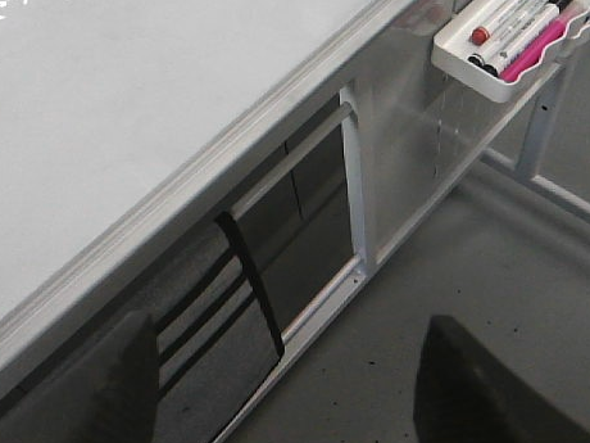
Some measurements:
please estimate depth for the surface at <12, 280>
Approx. 30.3 centimetres
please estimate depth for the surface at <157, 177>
Approx. 33.2 centimetres
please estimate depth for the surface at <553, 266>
Approx. 117.9 centimetres
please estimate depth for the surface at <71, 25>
Approx. 29.4 centimetres
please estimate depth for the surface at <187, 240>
Approx. 44.1 centimetres
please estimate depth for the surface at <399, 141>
Approx. 62.4 centimetres
